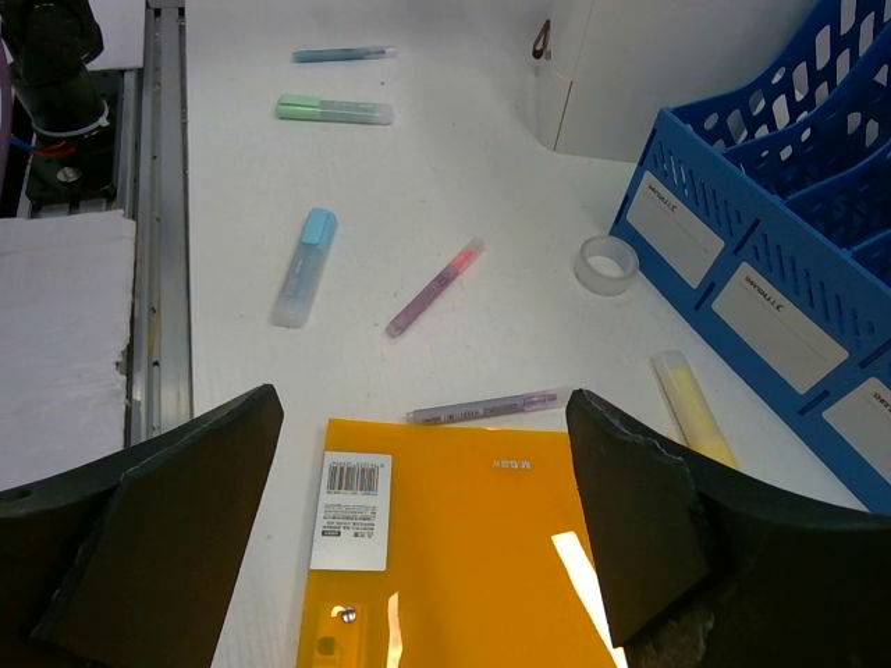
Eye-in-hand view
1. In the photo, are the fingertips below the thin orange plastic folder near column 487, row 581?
no
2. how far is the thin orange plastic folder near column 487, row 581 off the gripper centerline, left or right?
3.0 cm right
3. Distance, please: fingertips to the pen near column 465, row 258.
32.1 cm
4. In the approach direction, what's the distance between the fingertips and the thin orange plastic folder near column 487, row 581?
0.9 cm
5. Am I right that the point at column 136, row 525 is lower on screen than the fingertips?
yes
